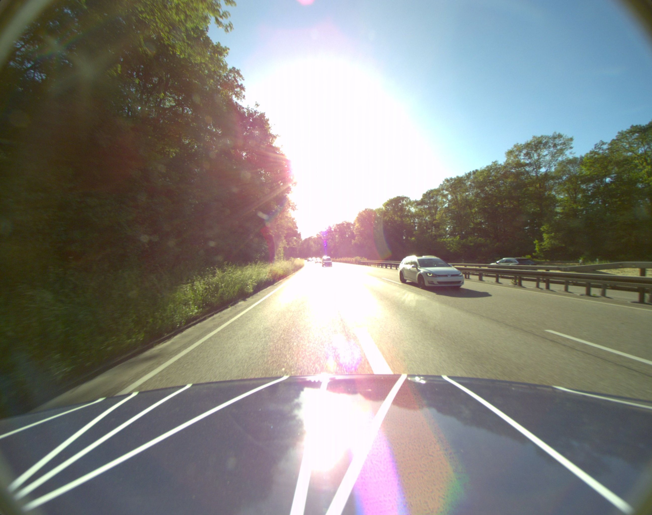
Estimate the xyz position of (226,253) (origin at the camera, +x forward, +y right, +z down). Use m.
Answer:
(15.87, -7.00, -0.42)

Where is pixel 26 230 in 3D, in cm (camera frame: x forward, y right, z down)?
(546, -717, -71)

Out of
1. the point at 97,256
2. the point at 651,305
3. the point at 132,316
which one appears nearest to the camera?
the point at 132,316

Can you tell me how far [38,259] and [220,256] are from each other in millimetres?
8938

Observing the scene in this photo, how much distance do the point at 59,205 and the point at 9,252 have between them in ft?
5.05

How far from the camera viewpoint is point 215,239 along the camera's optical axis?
14108mm

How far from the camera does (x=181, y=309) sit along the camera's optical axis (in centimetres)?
585

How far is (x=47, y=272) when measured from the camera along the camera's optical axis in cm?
579

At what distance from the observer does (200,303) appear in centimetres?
669

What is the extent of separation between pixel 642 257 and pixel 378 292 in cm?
4577

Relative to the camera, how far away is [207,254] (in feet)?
44.4

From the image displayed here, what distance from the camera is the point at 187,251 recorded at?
37.2 feet

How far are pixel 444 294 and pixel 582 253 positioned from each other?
46.2 meters

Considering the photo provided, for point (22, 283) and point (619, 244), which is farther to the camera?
point (619, 244)

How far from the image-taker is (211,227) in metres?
13.5

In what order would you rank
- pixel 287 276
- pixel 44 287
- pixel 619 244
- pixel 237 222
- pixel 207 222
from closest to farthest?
pixel 44 287
pixel 207 222
pixel 237 222
pixel 287 276
pixel 619 244

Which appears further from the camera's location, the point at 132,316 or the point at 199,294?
the point at 199,294

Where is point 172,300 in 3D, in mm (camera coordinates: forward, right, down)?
(5623, -3807, 992)

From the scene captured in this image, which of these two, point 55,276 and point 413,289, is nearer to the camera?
point 55,276

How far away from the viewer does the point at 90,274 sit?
6.72 metres

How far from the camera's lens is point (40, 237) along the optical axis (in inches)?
231

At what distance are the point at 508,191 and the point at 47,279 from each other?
76.6 meters

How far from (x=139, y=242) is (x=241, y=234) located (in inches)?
444
